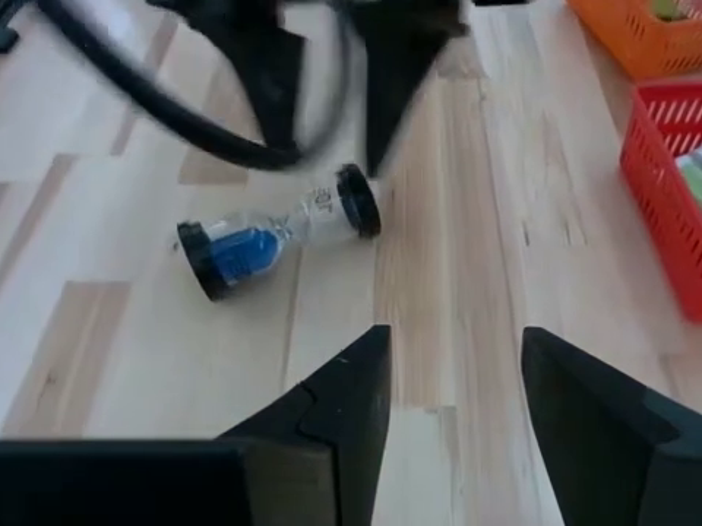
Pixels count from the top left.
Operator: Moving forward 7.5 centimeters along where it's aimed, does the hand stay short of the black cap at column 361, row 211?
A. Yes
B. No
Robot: A.
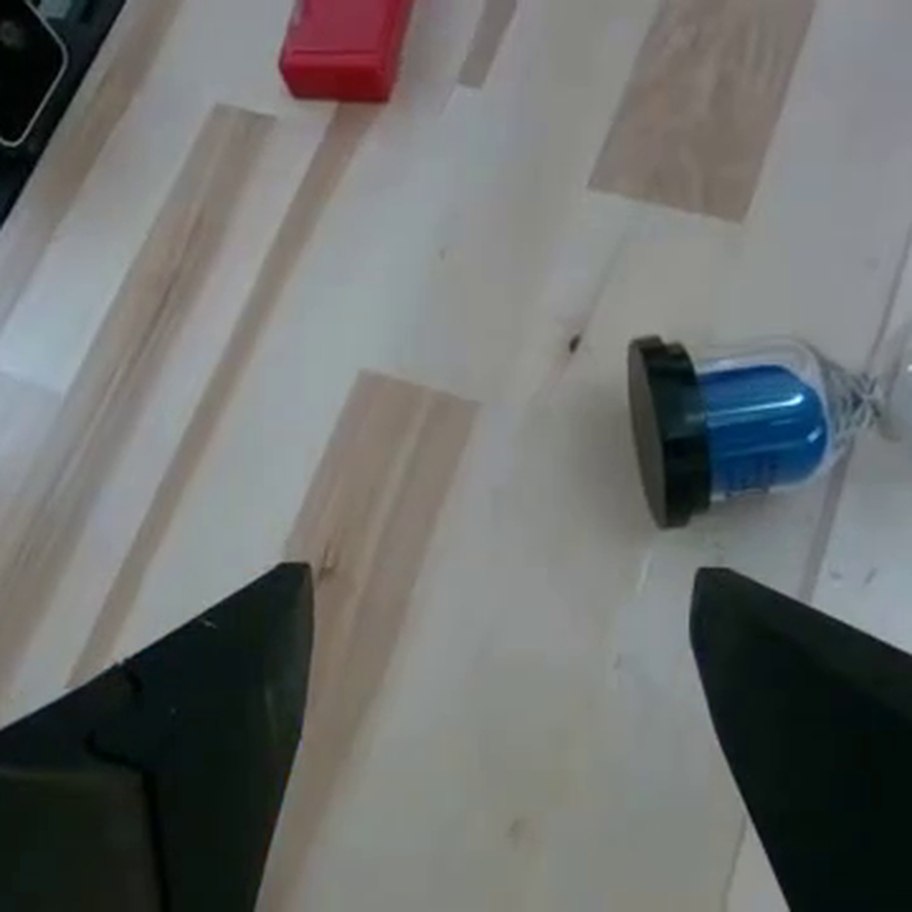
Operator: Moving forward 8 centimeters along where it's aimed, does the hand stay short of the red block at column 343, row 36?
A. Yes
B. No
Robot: A.
